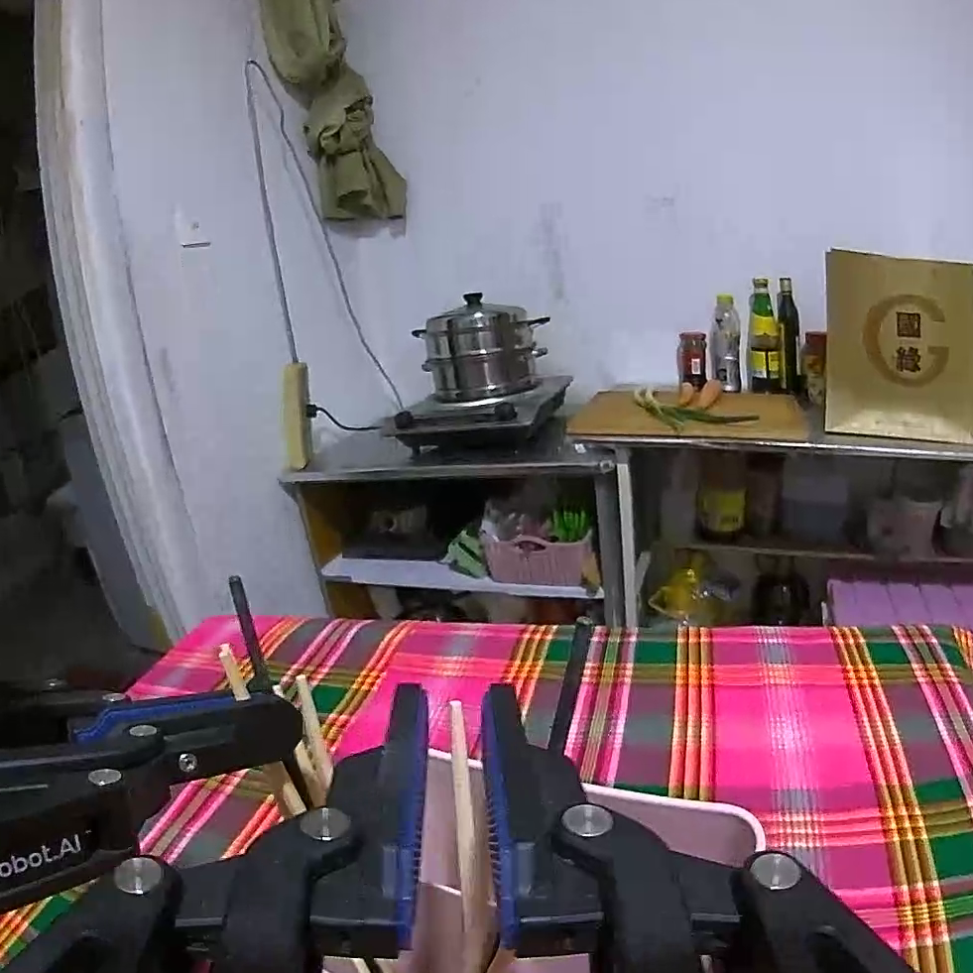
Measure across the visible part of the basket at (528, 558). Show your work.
True size: about 21.0 cm
Opposite edges: (486, 560), (588, 560)
Apparent size = 588 - 486 = 102 px
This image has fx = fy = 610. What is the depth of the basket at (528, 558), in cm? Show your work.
Distance from the camera = focal length * true size / apparent size = 610 * 21.0 / 102 = 125.6 cm
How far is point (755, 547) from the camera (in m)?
1.27
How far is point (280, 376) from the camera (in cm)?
129.8
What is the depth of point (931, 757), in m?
0.30
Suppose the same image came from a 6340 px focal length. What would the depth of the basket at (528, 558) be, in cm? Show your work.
Distance from the camera = focal length * true size / apparent size = 6340 * 21.0 / 102 = 1305.3 cm
